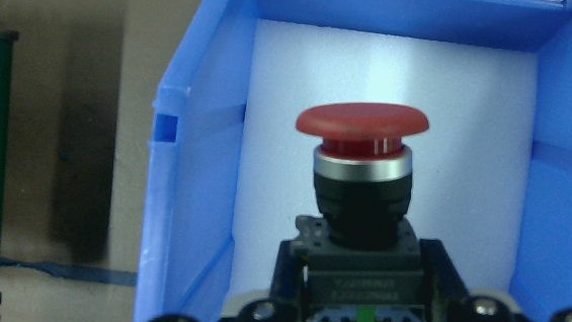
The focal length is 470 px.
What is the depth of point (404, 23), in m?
0.272
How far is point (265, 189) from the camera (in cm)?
28.5
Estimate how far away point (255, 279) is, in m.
0.285
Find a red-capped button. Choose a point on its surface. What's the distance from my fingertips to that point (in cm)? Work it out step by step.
Where the fingertips would meet: pixel (360, 268), depth ≈ 16.0 cm
Red-capped button: pixel (356, 130), depth ≈ 14.1 cm
Ahead = object depth - fingertip depth = 14.1 - 16.0 = -1.9 cm
Right of the fingertips ≈ -0.3 cm
Down from the fingertips ≈ -4.8 cm
Straight-line distance = √(ahead² + right² + down²) = √((-1.9)² + (-0.3)² + (-4.8)²) = 5.2 cm
